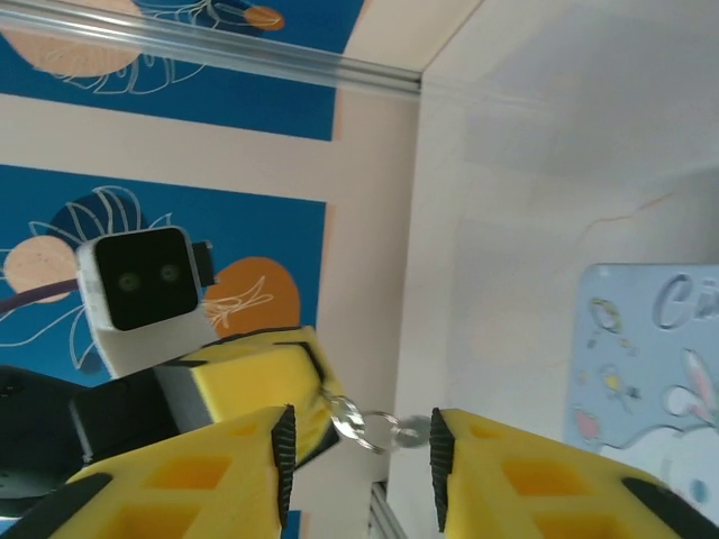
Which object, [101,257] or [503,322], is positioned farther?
[503,322]

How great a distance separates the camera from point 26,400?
0.213m

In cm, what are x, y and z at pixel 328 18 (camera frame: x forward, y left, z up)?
(64.8, 4.0, 37.0)

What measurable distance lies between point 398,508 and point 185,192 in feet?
1.953

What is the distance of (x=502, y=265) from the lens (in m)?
0.436

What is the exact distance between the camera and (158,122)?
0.709 metres

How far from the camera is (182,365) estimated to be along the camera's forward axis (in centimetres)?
14.9

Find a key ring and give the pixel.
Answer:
(362, 427)

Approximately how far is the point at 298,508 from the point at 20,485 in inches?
25.35

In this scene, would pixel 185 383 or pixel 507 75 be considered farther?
pixel 507 75

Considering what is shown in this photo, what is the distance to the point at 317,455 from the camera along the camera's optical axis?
19.0cm

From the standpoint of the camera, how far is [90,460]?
0.158 m

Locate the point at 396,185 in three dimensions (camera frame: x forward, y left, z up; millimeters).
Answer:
(798, -73, 148)

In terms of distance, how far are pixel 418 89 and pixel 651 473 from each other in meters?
0.741

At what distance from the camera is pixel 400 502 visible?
0.648 m

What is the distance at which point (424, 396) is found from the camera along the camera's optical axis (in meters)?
0.598

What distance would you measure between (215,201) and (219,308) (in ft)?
0.580

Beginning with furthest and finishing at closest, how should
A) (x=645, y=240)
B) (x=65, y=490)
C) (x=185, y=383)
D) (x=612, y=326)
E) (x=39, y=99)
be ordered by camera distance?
(x=39, y=99), (x=645, y=240), (x=612, y=326), (x=185, y=383), (x=65, y=490)
